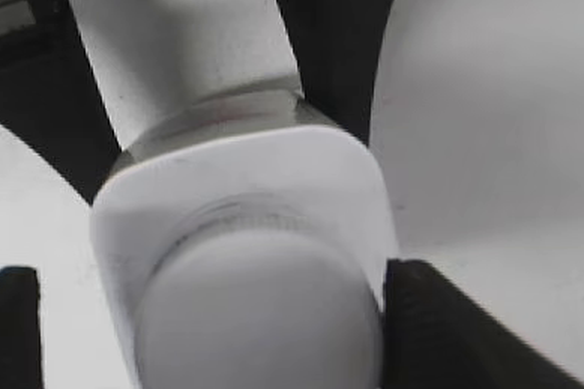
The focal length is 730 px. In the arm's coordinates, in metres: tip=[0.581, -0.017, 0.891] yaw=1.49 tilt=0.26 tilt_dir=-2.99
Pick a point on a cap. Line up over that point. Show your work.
Cap: at (254, 350)
Where the gripper would land: (212, 319)
Error right in the image ≈ 0.006 m
Error up in the image ≈ -0.001 m
Image right, in the arm's axes = (cos(yaw), sin(yaw)) = (cos(1.49), sin(1.49)) = (0.081, 0.997)
Image up, in the arm's axes = (-sin(yaw), cos(yaw)) = (-0.997, 0.081)
Move = error right × image right + error up × image up = 0.006 × (0.081, 0.997) + (-0.001) × (-0.997, 0.081) = (0.001, 0.006) m
Target = tip + move = (0.581, -0.017) + (0.001, 0.006) = (0.582, -0.011) m
Length of the move = √(0.001² + 0.006²) = 0.006 m
Lined up before moving (within 0.02 m)? 0.006 < 0.02, so yes
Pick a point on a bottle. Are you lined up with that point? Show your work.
Bottle: at (239, 185)
Where the gripper would land: (212, 319)
Error right in the image ≈ 0.004 m
Error up in the image ≈ 0.019 m
Image right, in the arm's axes = (cos(yaw), sin(yaw)) = (cos(1.49), sin(1.49)) = (0.081, 0.997)
Image up, in the arm's axes = (-sin(yaw), cos(yaw)) = (-0.997, 0.081)
Move = error right × image right + error up × image up = 0.004 × (0.081, 0.997) + 0.019 × (-0.997, 0.081) = (-0.019, 0.006) m
Target = tip + move = (0.581, -0.017) + (-0.019, 0.006) = (0.562, -0.011) m
Length of the move = √((-0.019)² + 0.006²) = 0.01992 m
Lined up (within 0.02 m)? 0.01992 < 0.02, so yes
